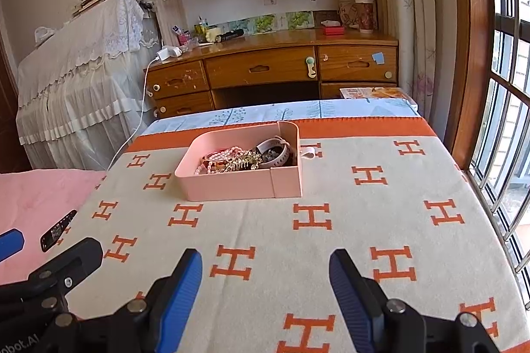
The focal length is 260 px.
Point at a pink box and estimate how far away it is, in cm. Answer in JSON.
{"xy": [275, 182], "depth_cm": 33.7}
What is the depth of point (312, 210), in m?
0.325
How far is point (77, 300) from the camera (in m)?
0.258
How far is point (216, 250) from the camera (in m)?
0.301
